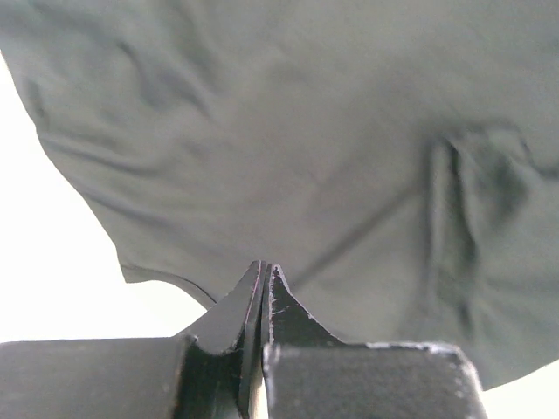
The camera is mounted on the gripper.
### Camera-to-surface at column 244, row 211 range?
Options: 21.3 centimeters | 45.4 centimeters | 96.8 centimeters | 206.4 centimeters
21.3 centimeters

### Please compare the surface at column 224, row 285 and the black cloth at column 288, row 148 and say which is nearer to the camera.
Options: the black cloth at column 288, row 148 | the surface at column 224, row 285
the black cloth at column 288, row 148

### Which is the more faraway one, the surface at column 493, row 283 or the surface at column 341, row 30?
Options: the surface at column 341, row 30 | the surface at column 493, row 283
the surface at column 493, row 283

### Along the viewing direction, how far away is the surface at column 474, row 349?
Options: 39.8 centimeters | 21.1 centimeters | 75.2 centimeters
21.1 centimeters

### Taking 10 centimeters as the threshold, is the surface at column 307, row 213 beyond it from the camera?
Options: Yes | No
Yes

